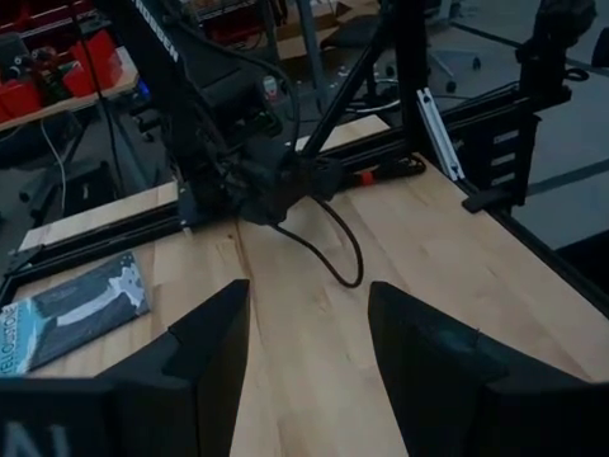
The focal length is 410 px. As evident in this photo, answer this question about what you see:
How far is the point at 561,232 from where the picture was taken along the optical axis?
1.57 meters

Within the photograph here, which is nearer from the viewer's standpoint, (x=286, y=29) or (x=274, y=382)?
(x=274, y=382)

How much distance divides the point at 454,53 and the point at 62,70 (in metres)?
2.62

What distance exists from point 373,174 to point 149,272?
0.38 metres

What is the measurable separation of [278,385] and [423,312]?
362mm

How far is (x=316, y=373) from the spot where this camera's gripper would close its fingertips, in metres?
0.33

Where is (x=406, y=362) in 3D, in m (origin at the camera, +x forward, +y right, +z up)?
(0.085, 0.021, -0.027)

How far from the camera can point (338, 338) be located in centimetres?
44.6

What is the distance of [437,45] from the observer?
3311 millimetres

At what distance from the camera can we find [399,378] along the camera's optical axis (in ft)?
0.29

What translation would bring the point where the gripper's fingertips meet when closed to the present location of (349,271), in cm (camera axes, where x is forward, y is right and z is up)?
(40.9, 5.2, -3.3)

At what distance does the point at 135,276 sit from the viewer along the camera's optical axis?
59.5 cm

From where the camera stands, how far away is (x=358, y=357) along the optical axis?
1.388ft

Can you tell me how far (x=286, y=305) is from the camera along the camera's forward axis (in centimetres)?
49.8

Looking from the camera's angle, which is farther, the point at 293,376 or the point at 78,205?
the point at 78,205

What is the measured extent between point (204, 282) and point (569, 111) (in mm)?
2316

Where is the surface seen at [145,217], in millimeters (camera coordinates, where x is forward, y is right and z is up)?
(698, -278, 19)

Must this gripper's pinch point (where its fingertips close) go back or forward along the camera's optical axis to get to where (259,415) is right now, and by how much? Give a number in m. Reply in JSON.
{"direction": "forward", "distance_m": 0.284}

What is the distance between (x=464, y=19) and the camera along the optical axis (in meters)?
3.55

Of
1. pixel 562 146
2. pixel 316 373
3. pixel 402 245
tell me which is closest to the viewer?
pixel 316 373

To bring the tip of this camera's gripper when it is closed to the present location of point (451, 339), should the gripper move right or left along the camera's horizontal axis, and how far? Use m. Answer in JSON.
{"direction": "right", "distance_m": 0.023}

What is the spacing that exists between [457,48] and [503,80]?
2.395 ft

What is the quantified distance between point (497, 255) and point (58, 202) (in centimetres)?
308.4

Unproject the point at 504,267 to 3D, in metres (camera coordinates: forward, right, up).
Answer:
(0.474, 0.223, -0.044)

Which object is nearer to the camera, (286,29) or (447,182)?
(447,182)

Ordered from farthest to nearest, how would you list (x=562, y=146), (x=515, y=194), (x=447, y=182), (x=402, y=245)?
(x=562, y=146) → (x=515, y=194) → (x=447, y=182) → (x=402, y=245)

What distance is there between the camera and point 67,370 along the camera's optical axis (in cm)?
48.8
